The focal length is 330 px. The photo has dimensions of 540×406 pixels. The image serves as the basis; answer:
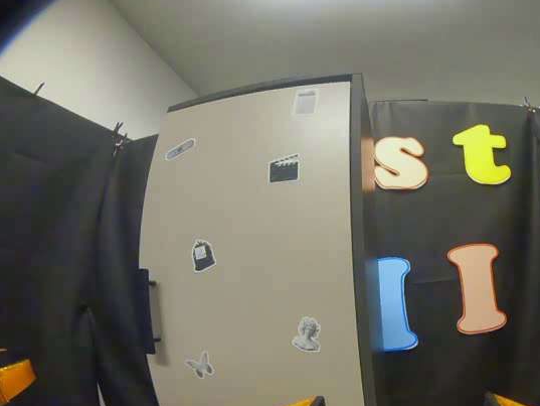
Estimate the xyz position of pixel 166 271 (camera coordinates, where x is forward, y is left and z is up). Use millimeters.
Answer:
(448, 158, -101)

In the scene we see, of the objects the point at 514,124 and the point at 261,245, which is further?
the point at 514,124

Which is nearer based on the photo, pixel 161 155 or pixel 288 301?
pixel 288 301

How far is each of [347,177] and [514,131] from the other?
2.854ft

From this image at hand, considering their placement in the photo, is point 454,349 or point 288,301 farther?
point 454,349

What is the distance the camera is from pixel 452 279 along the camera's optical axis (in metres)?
0.751

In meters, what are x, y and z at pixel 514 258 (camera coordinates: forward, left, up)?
(0.703, -0.691, -0.161)

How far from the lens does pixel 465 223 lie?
0.795 metres

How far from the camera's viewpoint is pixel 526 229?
71.8 cm

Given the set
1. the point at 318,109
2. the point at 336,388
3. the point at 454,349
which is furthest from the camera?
the point at 454,349

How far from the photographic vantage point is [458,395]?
0.628 meters

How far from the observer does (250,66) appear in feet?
7.359

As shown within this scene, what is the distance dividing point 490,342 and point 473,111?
89.0 centimetres

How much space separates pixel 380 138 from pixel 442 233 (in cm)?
40.6

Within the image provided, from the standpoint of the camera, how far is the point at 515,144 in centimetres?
82.8

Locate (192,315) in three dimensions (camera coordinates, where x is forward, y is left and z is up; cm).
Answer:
(41.2, 11.7, -16.3)

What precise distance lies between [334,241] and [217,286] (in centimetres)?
16.8

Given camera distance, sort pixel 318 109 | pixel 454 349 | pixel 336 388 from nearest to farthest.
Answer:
pixel 336 388, pixel 318 109, pixel 454 349

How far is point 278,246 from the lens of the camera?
397 mm

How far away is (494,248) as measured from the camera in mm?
737

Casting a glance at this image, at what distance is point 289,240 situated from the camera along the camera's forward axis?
0.396m

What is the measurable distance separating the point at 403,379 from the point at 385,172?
0.699m

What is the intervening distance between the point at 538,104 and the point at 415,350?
117.1cm
